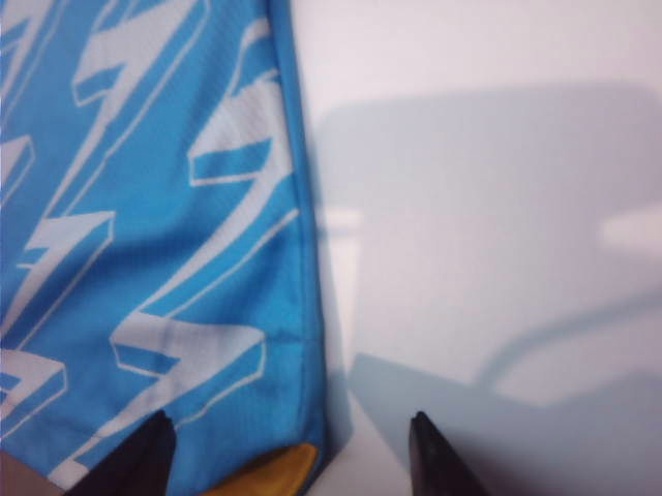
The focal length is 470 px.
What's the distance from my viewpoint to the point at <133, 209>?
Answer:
Approximately 7.1 in
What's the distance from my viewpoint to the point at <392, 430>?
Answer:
Approximately 4.9 in
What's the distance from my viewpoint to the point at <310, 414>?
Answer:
Approximately 5.3 in
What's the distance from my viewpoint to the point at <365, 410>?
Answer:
Approximately 5.1 in
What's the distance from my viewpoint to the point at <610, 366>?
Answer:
Approximately 3.7 in
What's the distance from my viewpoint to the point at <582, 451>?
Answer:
Approximately 3.9 in
